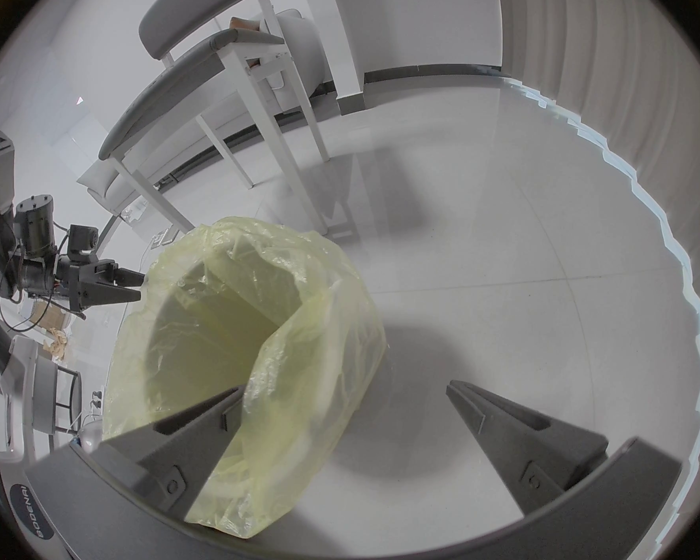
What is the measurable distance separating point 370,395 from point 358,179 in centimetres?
56.0

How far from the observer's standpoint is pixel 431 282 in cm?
37.0

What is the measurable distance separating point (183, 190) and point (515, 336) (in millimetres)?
1798

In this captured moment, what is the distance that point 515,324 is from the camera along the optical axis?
0.289m

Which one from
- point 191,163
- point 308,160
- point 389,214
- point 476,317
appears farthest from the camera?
point 191,163

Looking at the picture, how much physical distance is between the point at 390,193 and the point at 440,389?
1.530ft

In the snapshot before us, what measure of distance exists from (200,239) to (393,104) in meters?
1.169

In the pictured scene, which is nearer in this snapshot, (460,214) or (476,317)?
(476,317)

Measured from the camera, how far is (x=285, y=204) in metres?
0.618

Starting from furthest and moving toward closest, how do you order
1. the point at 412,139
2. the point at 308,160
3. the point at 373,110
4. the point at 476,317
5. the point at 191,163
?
the point at 191,163
the point at 373,110
the point at 308,160
the point at 412,139
the point at 476,317

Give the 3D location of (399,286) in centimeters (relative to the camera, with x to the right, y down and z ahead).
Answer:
(9.3, 1.3, 38.4)

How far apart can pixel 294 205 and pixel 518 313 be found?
628 mm

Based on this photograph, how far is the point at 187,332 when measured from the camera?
7.19 inches

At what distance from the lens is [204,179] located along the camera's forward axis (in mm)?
1041

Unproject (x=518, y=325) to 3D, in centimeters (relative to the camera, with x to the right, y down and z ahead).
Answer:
(29.3, 7.7, 28.7)

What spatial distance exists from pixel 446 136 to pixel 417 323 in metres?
0.681

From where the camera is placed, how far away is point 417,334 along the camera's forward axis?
0.333 meters

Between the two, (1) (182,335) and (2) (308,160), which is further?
(2) (308,160)

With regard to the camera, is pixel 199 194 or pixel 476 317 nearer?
pixel 476 317

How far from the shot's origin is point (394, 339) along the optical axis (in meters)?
0.340

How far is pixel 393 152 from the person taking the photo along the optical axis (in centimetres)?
61.3

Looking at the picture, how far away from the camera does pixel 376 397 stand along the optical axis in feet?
0.986

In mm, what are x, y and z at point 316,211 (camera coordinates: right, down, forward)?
(-76, -153, 441)
